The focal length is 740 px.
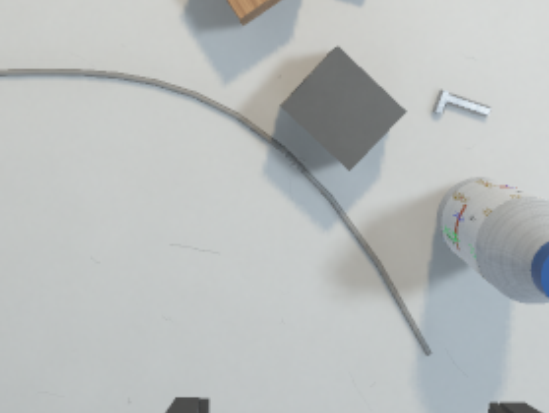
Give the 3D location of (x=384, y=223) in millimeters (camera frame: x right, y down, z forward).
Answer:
(73, 11, 494)

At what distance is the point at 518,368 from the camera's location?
0.51 meters

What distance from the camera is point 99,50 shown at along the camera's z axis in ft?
1.56

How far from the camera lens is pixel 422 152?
0.49m

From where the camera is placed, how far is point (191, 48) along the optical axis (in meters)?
0.48

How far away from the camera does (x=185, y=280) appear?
499 millimetres

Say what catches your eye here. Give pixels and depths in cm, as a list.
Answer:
- hex key (459, 103): 47.6 cm
- bottle (522, 242): 36.4 cm
- block (343, 109): 43.0 cm

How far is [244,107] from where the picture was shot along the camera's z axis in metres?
0.48

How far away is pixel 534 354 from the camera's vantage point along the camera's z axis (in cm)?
50.8

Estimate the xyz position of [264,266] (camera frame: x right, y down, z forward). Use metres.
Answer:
(-0.007, 0.040, 0.498)

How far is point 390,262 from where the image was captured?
498 millimetres
